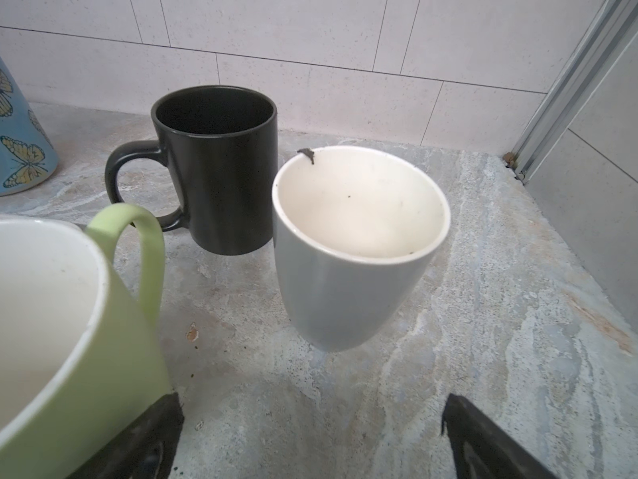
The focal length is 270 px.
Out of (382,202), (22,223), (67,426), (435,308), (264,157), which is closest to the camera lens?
(67,426)

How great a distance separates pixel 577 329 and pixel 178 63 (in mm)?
525

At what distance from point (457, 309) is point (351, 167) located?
0.465 ft

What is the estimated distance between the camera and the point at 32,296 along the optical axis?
0.335ft

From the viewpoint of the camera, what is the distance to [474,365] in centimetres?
18.3

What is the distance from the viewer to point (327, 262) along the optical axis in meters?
0.102

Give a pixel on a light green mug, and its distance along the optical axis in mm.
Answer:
[115,331], 77 mm

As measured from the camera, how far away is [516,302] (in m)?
0.225

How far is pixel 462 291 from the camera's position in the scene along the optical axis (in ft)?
0.745

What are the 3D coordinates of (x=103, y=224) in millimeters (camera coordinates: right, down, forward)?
(-87, -6, 106)

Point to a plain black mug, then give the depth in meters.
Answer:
(226, 174), 0.176 meters

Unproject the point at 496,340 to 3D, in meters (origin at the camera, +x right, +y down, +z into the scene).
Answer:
(0.131, 0.070, 0.199)

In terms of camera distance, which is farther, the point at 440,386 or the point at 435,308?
the point at 435,308

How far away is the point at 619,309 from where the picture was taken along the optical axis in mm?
291

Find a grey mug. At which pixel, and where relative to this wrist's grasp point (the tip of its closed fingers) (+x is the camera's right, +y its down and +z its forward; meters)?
[347,290], offset (0.016, -0.037, 0.019)

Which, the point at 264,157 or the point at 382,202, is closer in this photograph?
the point at 382,202

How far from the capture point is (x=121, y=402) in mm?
82

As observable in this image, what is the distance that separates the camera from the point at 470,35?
0.355m

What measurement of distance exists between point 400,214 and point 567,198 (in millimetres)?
354

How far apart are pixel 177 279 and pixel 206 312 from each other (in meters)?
0.040
